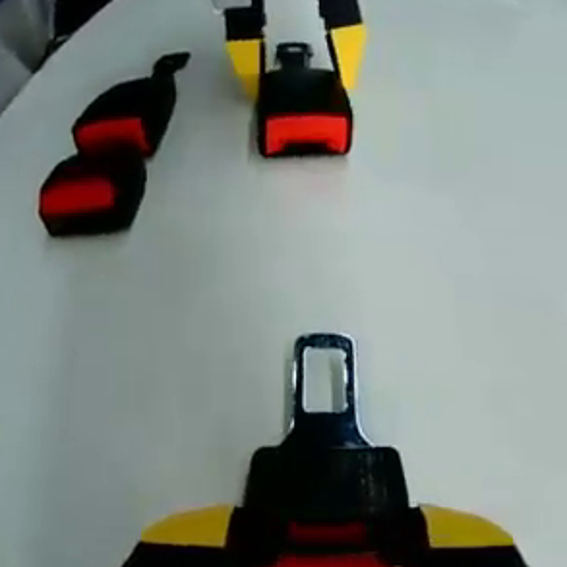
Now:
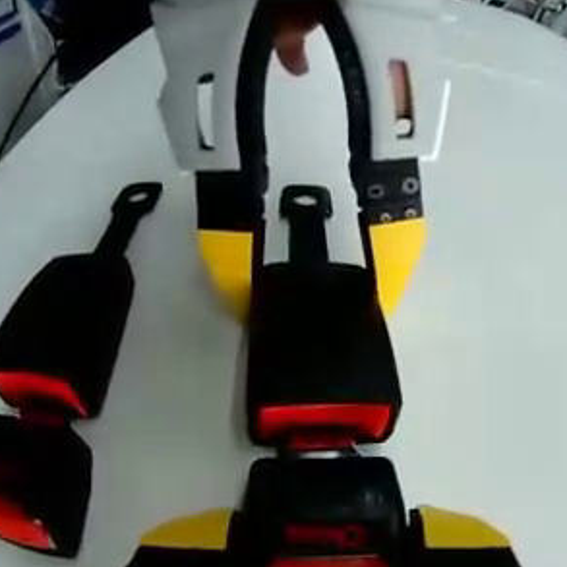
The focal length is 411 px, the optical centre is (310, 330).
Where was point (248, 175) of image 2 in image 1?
[255, 12]
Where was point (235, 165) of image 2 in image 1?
[248, 4]
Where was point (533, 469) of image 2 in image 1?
[464, 184]
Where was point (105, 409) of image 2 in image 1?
[157, 157]
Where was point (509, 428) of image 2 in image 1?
[444, 161]
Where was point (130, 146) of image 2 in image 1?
[159, 37]
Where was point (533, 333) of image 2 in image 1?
[463, 120]
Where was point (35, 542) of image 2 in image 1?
[103, 211]
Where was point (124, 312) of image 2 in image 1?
[172, 104]
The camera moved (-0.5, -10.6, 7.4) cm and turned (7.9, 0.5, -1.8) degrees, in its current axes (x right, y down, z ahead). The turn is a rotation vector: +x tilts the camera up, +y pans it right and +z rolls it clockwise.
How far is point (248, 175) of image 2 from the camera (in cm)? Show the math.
In image 1: (255, 12)
Lens distortion: too large to triangulate
Depth ≈ 13.2 cm
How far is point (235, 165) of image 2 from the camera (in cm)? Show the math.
In image 1: (248, 4)
Lens distortion: too large to triangulate
Depth ≈ 12.9 cm
